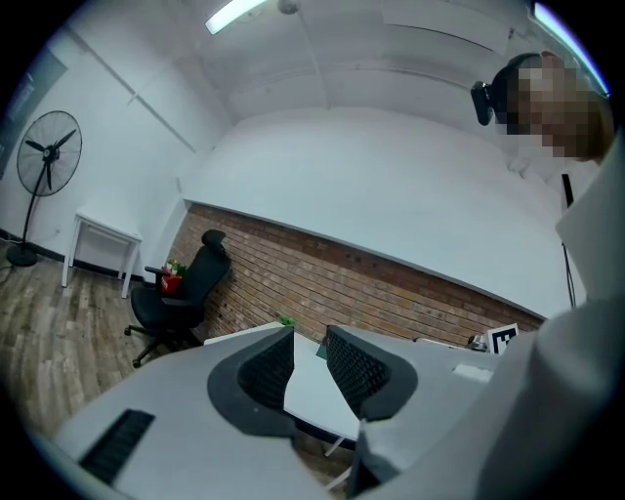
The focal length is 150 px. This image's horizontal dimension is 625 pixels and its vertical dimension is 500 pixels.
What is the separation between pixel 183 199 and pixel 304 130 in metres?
2.068

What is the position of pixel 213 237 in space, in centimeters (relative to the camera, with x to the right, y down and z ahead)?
(-91.3, -12.2, 121.3)

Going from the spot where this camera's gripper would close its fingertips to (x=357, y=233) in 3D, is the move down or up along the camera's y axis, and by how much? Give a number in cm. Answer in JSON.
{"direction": "up", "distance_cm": 16.5}

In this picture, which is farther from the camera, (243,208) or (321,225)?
(243,208)

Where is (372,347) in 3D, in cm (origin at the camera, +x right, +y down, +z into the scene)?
(3.4, 5.4, 7.1)

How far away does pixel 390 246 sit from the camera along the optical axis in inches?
33.59

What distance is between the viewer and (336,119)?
1.353 meters

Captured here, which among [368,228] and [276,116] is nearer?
[368,228]

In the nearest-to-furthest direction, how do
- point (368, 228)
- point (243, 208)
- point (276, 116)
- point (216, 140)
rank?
1. point (368, 228)
2. point (243, 208)
3. point (276, 116)
4. point (216, 140)

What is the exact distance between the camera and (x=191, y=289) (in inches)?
43.82

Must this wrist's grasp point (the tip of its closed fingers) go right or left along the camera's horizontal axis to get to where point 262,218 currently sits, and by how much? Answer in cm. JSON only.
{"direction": "left", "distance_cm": 44.1}

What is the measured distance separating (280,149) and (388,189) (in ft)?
3.967

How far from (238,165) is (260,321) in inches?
69.28

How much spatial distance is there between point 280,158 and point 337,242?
1.065 meters

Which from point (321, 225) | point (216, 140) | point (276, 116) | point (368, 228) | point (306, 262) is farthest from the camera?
point (216, 140)

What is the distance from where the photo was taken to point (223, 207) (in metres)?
1.417

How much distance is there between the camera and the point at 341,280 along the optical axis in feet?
3.349

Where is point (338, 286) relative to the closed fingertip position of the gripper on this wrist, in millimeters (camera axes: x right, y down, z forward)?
(176, 199, 904)

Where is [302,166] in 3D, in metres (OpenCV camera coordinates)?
(-0.092, -0.777, 1.244)

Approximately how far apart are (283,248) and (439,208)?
1.223 metres

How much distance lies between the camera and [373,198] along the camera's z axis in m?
0.968

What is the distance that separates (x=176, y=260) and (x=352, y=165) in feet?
8.081

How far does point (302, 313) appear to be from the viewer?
1.020 metres

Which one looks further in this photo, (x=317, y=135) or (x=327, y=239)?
(x=317, y=135)

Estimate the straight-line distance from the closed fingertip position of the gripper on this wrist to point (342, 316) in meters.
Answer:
0.945

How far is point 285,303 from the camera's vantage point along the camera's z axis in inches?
42.35

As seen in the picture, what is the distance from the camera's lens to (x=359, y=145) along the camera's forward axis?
45.02 inches
